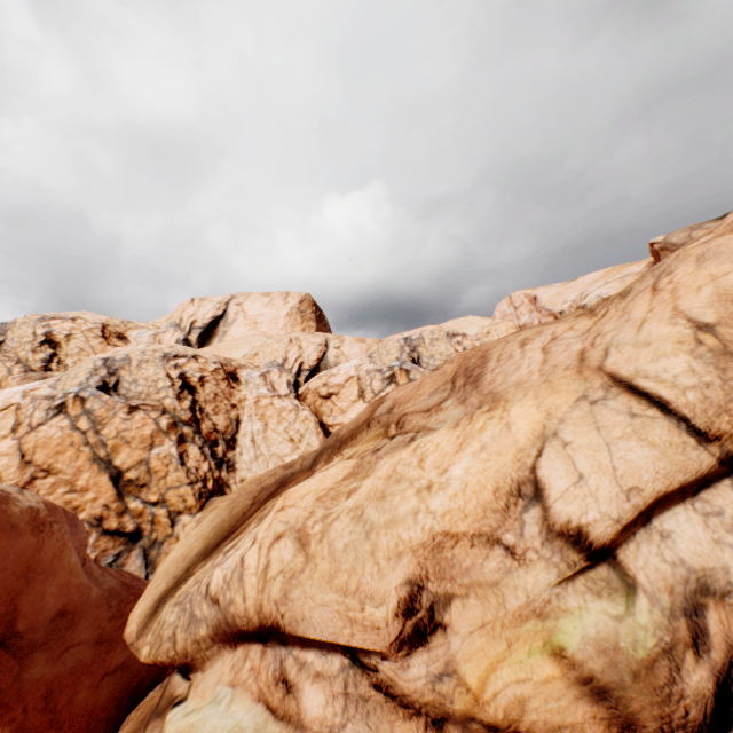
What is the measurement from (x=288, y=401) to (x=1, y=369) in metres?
54.3

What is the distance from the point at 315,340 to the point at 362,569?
40.0 metres

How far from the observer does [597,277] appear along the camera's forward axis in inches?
1663

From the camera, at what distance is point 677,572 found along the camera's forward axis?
487 centimetres

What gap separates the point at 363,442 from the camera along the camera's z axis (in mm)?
9289

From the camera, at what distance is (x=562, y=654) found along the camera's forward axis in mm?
4738

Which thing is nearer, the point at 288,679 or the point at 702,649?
the point at 702,649

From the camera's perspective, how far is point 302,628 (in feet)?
16.1

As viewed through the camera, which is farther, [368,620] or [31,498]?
[31,498]

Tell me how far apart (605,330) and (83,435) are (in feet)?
105

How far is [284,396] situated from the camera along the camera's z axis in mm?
39375

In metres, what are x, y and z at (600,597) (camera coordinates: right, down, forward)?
(3.07, 3.02, 4.80)

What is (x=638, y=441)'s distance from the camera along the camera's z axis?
17.1 feet

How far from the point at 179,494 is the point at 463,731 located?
2752 cm

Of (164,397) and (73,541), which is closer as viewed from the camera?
(73,541)

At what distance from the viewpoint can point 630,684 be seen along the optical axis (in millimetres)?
4355

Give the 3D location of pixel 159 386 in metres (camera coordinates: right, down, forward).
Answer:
(-16.77, 1.63, 29.73)

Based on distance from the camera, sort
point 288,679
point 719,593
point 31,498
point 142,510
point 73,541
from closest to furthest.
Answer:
1. point 719,593
2. point 288,679
3. point 31,498
4. point 73,541
5. point 142,510

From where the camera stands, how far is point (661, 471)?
16.6ft

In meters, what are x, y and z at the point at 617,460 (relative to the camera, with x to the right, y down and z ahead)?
(3.56, 1.34, 5.20)

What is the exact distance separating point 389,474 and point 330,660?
8.96 feet

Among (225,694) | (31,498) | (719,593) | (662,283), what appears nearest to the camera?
(719,593)

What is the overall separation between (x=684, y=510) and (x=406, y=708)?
189 inches
